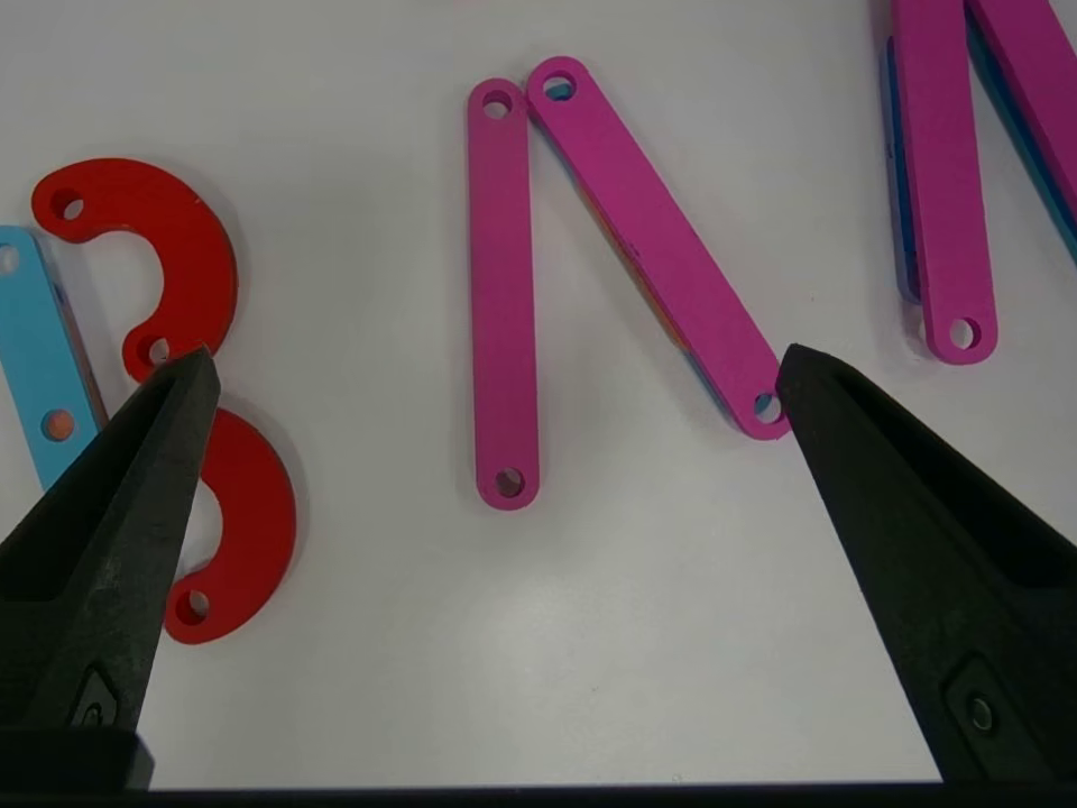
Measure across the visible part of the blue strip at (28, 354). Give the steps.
True size ≈ 2.2 cm
Opposite edges: (0, 364), (73, 340)
Size in the image = √((73 − 0)² + (364 − 340)²) = 77 px
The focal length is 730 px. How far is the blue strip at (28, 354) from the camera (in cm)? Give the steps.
Depth = focal length × true size / size in the image = 730 × 2.2 / 77 = 20.9 cm
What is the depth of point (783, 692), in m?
0.213
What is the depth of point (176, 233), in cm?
21.0
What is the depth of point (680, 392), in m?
0.218
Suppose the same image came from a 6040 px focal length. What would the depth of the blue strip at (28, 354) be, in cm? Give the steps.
Depth = focal length × true size / size in the image = 6040 × 2.2 / 77 = 172.6 cm
